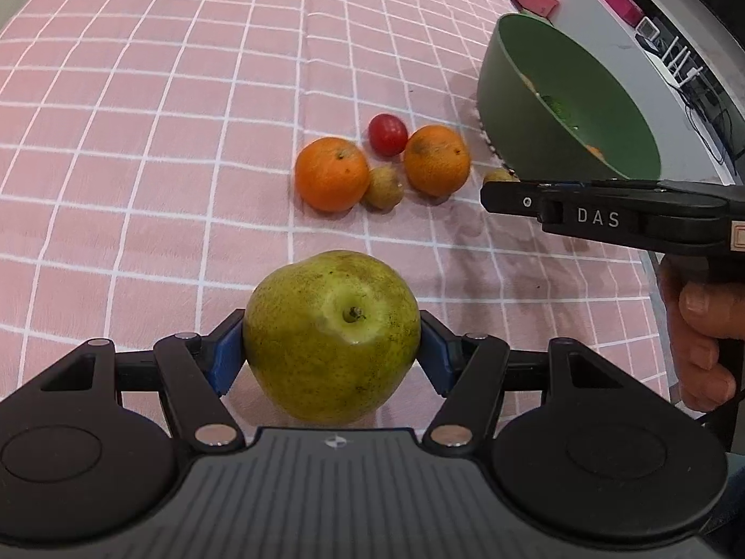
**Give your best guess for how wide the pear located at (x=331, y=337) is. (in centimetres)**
5 cm.

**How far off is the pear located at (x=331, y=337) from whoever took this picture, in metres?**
0.10 m.

